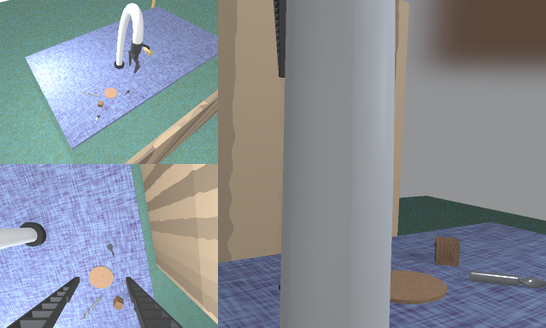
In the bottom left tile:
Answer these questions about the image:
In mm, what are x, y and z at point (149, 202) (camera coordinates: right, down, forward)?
(424, -448, 997)

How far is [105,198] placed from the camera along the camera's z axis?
1.115 ft

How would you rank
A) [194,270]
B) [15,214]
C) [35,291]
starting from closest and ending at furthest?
[15,214], [35,291], [194,270]

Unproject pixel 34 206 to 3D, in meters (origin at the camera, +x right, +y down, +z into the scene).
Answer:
(-0.269, -0.142, 0.359)

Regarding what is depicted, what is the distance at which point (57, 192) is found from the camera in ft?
1.128

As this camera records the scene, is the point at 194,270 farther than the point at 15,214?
Yes

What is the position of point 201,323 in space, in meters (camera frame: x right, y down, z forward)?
(1.321, 1.094, 1.376)

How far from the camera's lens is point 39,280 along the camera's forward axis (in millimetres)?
422

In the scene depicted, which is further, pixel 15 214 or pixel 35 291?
pixel 35 291

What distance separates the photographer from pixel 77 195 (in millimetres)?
342

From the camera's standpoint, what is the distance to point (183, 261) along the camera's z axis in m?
0.663

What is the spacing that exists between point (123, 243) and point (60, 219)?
0.816ft

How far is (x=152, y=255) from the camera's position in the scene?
3.951ft

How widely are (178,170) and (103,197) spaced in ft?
1.652

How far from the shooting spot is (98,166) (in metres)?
0.319

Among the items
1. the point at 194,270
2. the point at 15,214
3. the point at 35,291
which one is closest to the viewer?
the point at 15,214

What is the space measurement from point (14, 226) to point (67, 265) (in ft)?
0.803

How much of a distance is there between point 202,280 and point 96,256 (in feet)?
1.993

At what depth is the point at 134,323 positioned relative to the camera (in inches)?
17.55

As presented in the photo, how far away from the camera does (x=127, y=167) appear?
31.5 cm

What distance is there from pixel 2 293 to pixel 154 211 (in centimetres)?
116.5

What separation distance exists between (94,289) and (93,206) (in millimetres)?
333
